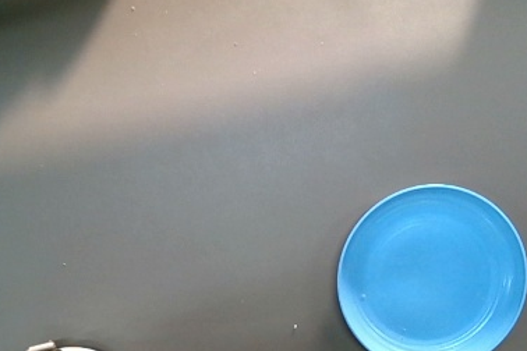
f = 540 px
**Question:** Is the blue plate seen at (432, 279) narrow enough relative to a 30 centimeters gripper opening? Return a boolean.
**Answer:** true

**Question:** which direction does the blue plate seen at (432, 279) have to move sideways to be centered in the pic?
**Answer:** left

